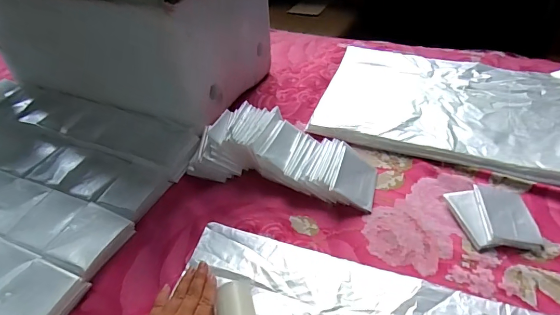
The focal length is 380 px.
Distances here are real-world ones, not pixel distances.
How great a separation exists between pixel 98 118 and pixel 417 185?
0.517 meters

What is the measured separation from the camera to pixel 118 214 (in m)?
0.513

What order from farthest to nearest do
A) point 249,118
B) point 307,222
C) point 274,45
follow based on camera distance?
point 274,45
point 249,118
point 307,222

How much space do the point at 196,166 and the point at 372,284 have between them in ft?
1.004

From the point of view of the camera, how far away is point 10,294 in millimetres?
423

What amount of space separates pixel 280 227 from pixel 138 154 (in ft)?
0.807

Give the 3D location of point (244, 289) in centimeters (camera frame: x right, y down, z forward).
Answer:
(-3.8, 14.1, 41.1)

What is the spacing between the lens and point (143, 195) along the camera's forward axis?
53.5cm

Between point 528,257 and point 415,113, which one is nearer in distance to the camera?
point 528,257

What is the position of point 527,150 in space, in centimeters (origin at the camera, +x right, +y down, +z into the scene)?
(37.0, -1.0, 57.3)

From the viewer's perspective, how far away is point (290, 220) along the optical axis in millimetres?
516

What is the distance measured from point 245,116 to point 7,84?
474 mm

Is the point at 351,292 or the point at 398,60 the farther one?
the point at 398,60

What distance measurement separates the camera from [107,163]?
0.574 m

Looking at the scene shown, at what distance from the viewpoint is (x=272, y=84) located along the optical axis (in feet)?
2.552

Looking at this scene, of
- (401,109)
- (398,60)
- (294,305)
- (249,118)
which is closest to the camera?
(294,305)

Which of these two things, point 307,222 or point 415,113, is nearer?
point 307,222

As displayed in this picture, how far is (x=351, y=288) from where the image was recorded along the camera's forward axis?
0.430 metres

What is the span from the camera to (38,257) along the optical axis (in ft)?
1.505

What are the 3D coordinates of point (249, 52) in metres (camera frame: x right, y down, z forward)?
(-0.057, -0.194, 0.709)

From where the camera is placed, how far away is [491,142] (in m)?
0.589

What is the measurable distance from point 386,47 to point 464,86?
0.232 metres

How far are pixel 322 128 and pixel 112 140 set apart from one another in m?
0.337
